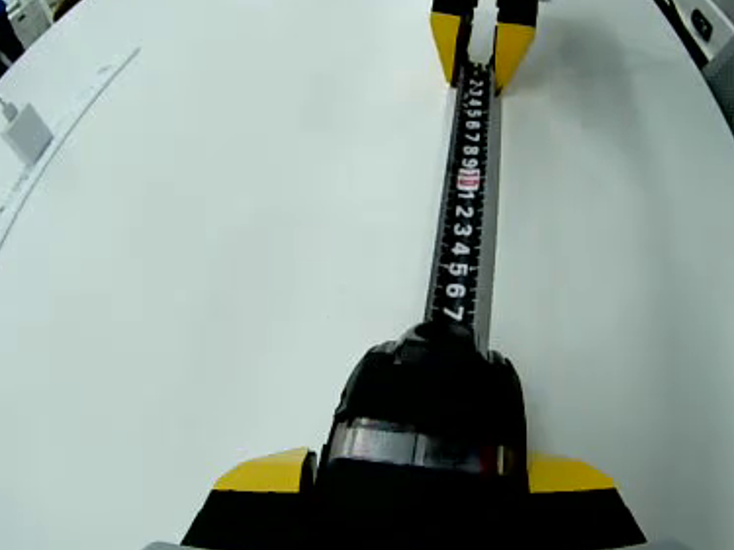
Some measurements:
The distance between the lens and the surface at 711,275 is 0.160 m.
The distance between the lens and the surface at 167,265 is 0.219 m.
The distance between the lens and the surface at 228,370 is 0.183 m.
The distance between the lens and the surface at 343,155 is 0.234 m.
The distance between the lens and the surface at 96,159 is 0.291 m.
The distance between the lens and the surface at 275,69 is 0.295 m.
